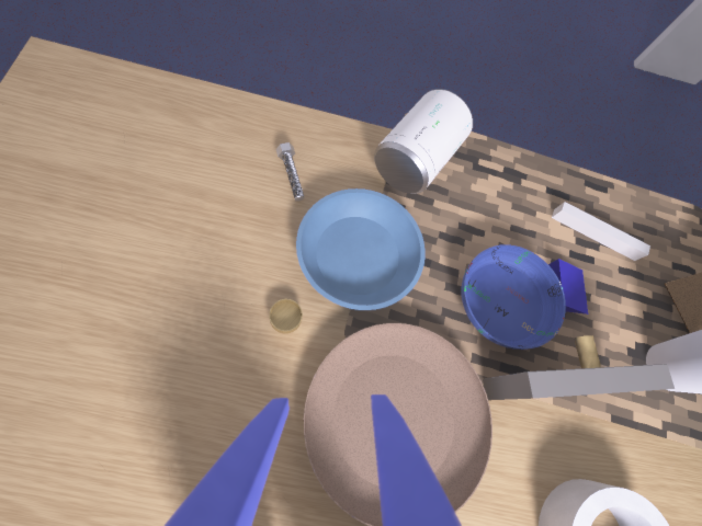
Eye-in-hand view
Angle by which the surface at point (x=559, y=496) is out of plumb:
0°
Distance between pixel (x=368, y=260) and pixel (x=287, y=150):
16.0 cm
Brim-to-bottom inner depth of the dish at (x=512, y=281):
2.6 cm
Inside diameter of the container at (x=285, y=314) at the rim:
3.2 cm
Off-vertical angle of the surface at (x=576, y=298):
64°
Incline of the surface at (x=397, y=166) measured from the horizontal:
90°
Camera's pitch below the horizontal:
68°
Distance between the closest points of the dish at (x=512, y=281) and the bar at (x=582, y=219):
8.7 cm
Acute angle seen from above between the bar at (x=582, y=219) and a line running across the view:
27°
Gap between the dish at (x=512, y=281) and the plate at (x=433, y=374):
3.1 cm
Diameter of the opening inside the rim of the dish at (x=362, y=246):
13.1 cm
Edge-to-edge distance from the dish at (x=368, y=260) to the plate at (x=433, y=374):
1.6 cm
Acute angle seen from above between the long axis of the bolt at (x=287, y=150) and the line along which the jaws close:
75°
